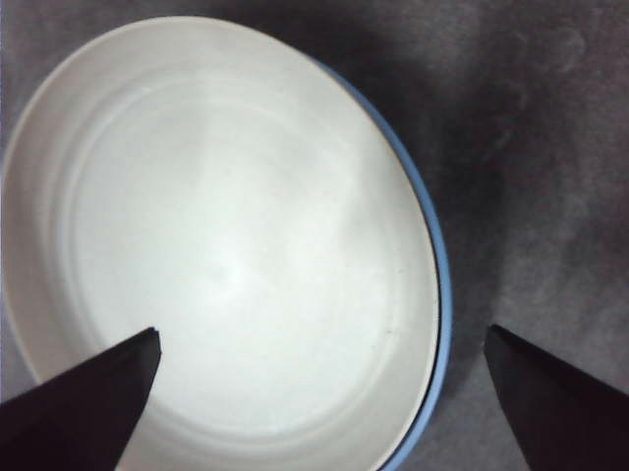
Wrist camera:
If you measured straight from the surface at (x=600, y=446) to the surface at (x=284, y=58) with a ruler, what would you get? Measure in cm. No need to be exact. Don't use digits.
Fourteen centimetres
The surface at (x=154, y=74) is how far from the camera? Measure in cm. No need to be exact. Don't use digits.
Nineteen centimetres
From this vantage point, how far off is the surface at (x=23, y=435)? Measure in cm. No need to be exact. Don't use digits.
Seven centimetres
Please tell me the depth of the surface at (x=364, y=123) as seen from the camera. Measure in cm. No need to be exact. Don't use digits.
Fifteen centimetres
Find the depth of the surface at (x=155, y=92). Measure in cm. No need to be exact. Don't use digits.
Nineteen centimetres
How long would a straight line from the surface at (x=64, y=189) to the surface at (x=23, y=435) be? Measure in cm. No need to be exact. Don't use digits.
Seventeen centimetres
